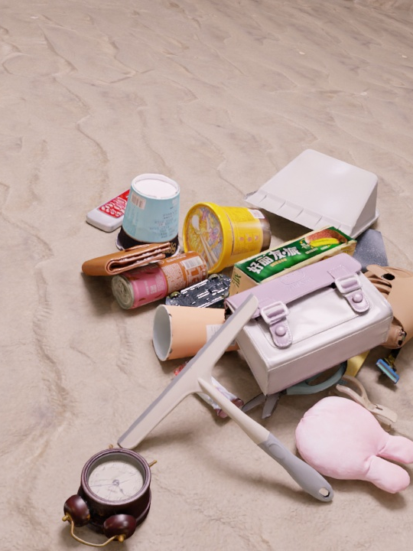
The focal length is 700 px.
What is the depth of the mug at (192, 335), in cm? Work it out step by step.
Edge pixels: (153, 320), (225, 320)
Real size ≈ 10.3 cm
Size in the image = 225 - 153 = 72 px
Distance from the camera = focal length × real size / size in the image = 700 × 10.3 / 72 = 100.1 cm
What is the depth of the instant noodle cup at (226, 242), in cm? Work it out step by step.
Edge pixels: (181, 237), (271, 237)
Real size ≈ 15.1 cm
Size in the image = 271 - 181 = 90 px
Distance from the camera = focal length × real size / size in the image = 700 × 15.1 / 90 = 117.4 cm
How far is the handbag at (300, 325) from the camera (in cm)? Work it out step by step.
Edge pixels: (240, 351), (375, 287)
Real size ≈ 20.8 cm
Size in the image = √((375 - 240)² + (351 - 287)²) = 149 px
Distance from the camera = focal length × real size / size in the image = 700 × 20.8 / 149 = 97.7 cm
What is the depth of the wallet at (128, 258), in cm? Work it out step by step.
Edge pixels: (83, 272), (176, 246)
Real size ≈ 14.7 cm
Size in the image = √((176 - 83)² + (272 - 246)²) = 97 px
Distance from the camera = focal length × real size / size in the image = 700 × 14.7 / 97 = 106.1 cm
